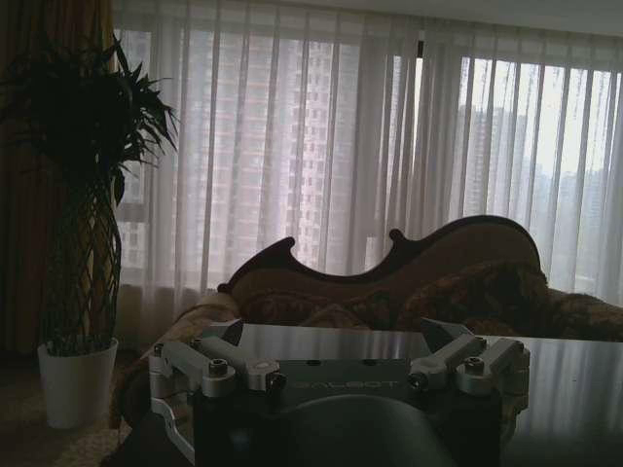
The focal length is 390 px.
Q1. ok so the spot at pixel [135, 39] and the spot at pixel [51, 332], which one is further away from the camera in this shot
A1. the spot at pixel [135, 39]

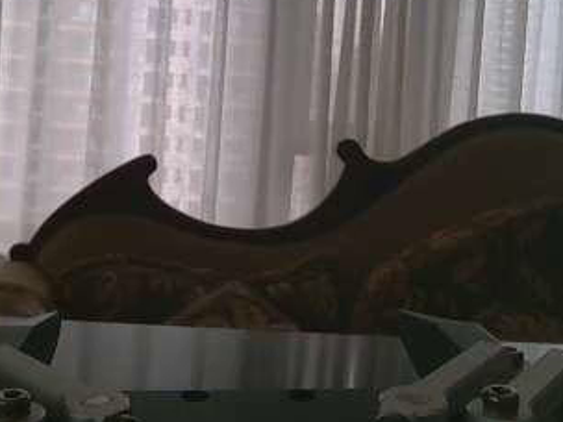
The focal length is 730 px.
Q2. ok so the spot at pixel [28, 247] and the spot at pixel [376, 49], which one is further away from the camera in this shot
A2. the spot at pixel [376, 49]

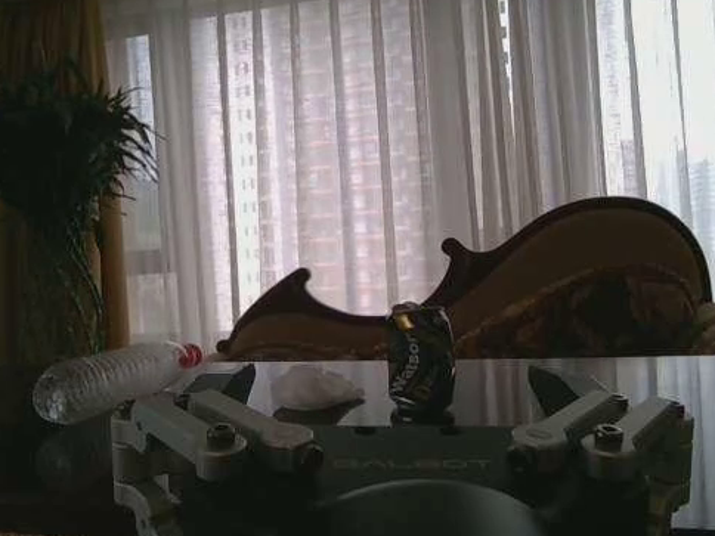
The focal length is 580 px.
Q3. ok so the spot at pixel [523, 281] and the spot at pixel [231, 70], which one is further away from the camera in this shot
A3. the spot at pixel [231, 70]

